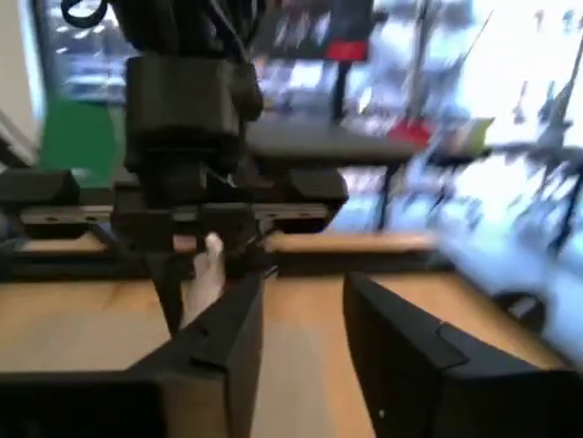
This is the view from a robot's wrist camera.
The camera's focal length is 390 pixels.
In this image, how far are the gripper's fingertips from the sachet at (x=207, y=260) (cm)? 10.8
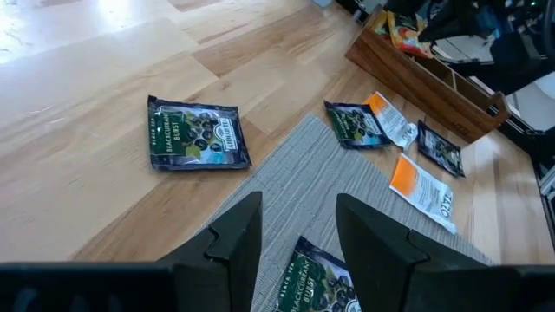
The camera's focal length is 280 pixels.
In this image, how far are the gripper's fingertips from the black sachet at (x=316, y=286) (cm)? 11.2
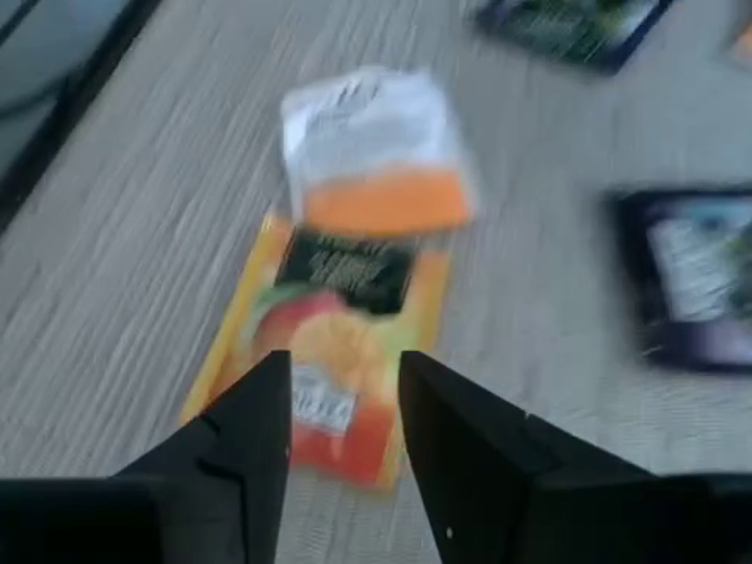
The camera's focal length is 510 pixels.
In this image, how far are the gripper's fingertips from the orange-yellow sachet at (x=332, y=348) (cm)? 4.5
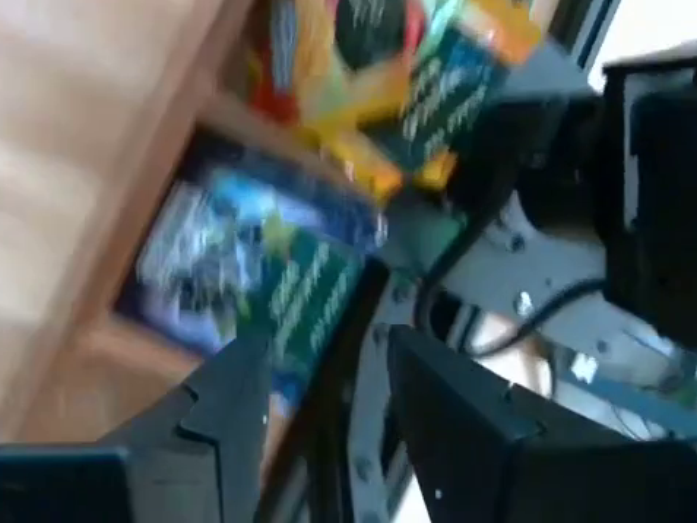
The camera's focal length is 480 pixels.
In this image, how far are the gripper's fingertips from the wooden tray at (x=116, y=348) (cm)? 7.5
